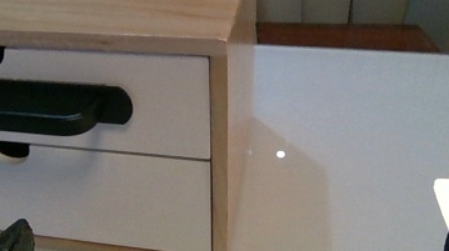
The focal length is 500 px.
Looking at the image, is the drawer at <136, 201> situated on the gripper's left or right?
left
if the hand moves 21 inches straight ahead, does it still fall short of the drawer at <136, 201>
no
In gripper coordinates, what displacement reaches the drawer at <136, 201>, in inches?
left: 2.2 inches, then down: 7.0 inches, then forward: 9.2 inches
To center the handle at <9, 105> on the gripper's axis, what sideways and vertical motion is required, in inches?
left: 5.3 inches, then down: 3.4 inches
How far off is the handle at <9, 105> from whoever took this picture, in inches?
13.2 inches
